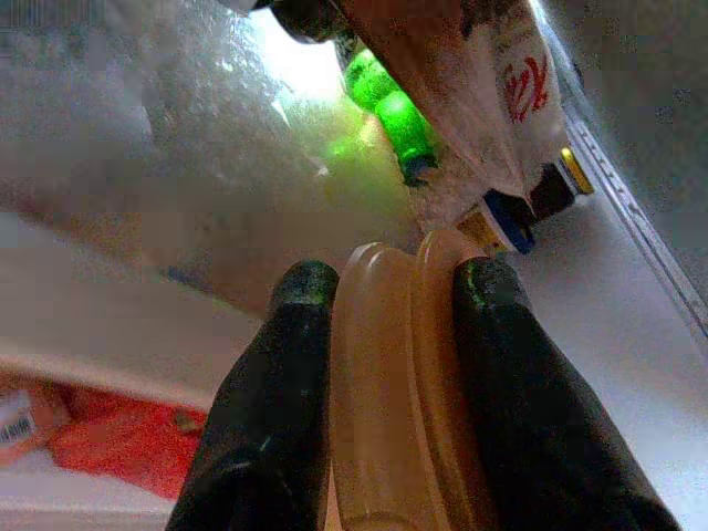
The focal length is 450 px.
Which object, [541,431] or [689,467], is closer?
[541,431]

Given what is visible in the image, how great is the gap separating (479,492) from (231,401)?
3.6 centimetres

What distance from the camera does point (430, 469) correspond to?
64mm

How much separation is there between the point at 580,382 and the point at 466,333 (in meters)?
0.02

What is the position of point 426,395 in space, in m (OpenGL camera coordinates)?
(0.011, -0.020, -0.069)

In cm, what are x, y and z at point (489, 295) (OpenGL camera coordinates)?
(2.4, -0.6, -7.9)

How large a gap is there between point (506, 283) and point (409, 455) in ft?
0.12

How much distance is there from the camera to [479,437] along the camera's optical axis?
6.5 cm

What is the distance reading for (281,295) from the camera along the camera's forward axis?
0.270 feet

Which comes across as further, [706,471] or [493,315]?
[706,471]

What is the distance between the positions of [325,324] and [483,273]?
1.29 inches

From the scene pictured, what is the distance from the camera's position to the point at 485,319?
0.07 metres

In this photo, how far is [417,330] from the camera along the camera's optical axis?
0.08m

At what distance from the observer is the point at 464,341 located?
0.08m

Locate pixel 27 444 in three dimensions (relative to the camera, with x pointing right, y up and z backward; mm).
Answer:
(-200, -111, -276)

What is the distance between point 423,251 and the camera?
0.309ft

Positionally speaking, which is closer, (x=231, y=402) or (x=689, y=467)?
(x=231, y=402)

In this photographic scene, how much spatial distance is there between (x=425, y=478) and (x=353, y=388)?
0.02 m

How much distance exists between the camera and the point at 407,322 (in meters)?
0.08

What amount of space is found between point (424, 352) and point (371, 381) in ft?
0.03

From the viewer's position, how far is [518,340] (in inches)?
2.67
